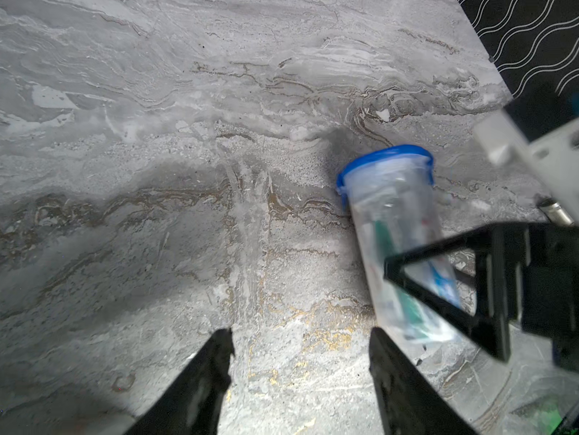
Query: depth of the spot at (234, 70)
(in cm)
Result: 27.7 centimeters
Query: Work out how far the spot at (275, 231) is from the camera's viewpoint. (in cm)
Result: 24.5 centimeters
Query: Depth estimate for the spot at (92, 147), please. (in cm)
Result: 22.1 centimeters
Query: How far from the camera would you say the spot at (575, 296) is? (in cm)
Result: 11.5 centimeters
Query: Can you measure the spot at (303, 405) to the spot at (275, 231)? (in cm)
Result: 14.4 centimeters
Query: Checking: how far is the spot at (92, 147) from the spot at (520, 313)? (in cm)
Result: 33.0 centimeters
Query: Which sits further from the lens, the spot at (520, 313) or the spot at (303, 405)?
Result: The spot at (303, 405)
Query: Depth reading at the spot at (262, 184)? (in cm)
Result: 25.3 centimeters
